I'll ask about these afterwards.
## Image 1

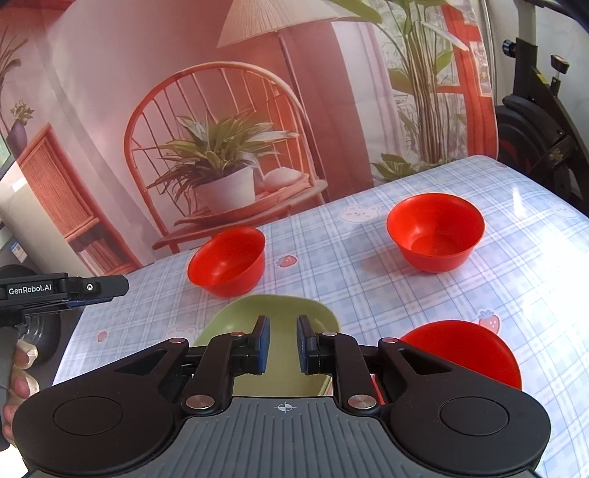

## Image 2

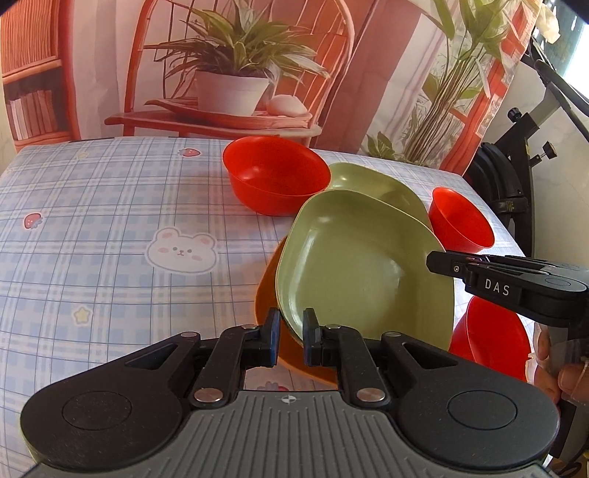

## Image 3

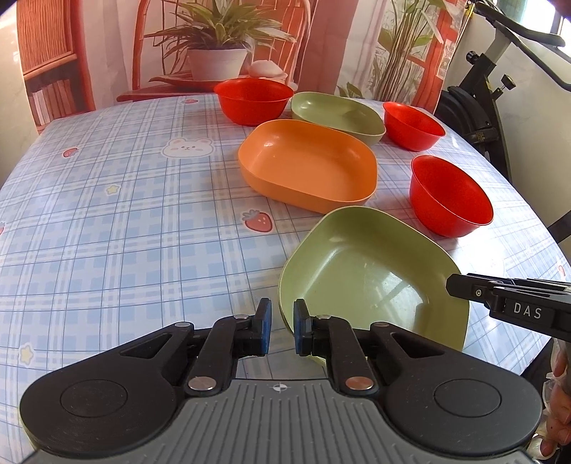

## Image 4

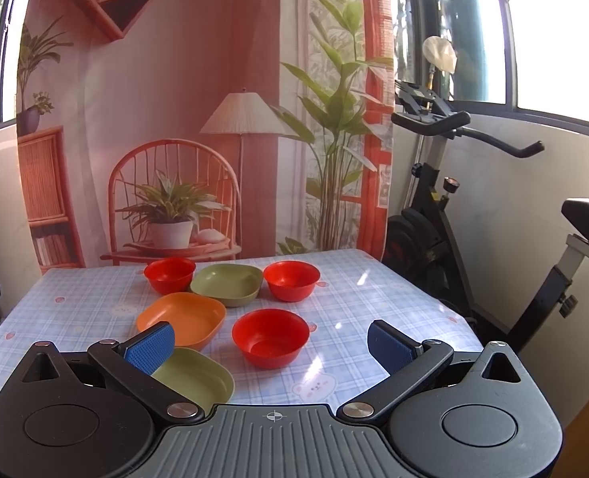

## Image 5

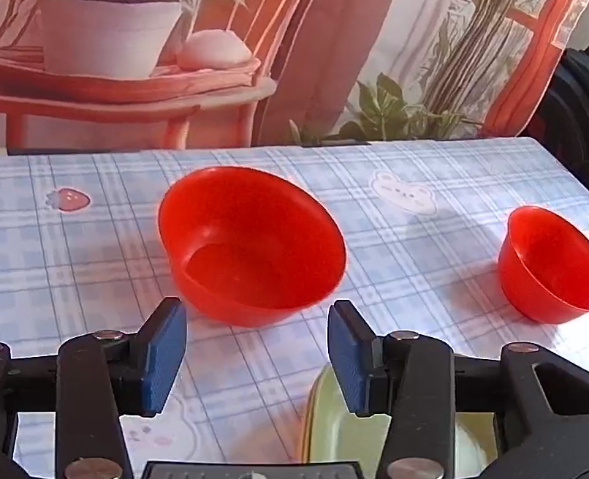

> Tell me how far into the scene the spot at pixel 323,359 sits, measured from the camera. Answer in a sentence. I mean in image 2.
The spot at pixel 323,359 appears at a camera distance of 0.096 m.
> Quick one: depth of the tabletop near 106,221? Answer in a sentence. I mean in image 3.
Along the camera's viewing axis, the tabletop near 106,221 is 0.206 m out.
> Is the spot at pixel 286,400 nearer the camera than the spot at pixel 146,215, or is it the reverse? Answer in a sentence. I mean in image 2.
Between the spot at pixel 286,400 and the spot at pixel 146,215, the one that comes first in depth is the spot at pixel 286,400.
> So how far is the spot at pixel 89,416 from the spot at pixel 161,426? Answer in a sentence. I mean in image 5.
The straight-line distance between the spot at pixel 89,416 and the spot at pixel 161,426 is 0.197 m.
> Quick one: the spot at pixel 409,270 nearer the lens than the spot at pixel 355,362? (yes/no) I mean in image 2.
no
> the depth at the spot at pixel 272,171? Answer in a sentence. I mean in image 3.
Along the camera's viewing axis, the spot at pixel 272,171 is 0.273 m out.
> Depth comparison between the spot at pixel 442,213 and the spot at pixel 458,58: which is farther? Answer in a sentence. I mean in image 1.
Depth comparison of the spot at pixel 442,213 and the spot at pixel 458,58: the farther is the spot at pixel 458,58.
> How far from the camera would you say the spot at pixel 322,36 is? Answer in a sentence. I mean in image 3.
The spot at pixel 322,36 has a depth from the camera of 0.494 m.
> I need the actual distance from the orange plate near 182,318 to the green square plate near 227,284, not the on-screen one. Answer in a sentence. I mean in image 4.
The vector from the orange plate near 182,318 to the green square plate near 227,284 has a length of 0.152 m.
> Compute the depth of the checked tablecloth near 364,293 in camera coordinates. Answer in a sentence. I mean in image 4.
From where the picture was taken, the checked tablecloth near 364,293 is about 0.641 m away.
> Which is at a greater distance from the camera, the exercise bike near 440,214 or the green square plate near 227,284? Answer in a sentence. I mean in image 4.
Checking the exercise bike near 440,214 against the green square plate near 227,284, the farther from the camera turns out to be the exercise bike.
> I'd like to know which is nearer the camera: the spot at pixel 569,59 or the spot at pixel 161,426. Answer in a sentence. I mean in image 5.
In the depth comparison of the spot at pixel 569,59 and the spot at pixel 161,426, the closer one is the spot at pixel 161,426.
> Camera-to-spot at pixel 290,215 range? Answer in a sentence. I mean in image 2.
The estimated depth of the spot at pixel 290,215 from the camera is 0.276 m.
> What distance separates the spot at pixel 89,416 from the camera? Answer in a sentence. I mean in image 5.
The spot at pixel 89,416 appears at a camera distance of 0.071 m.
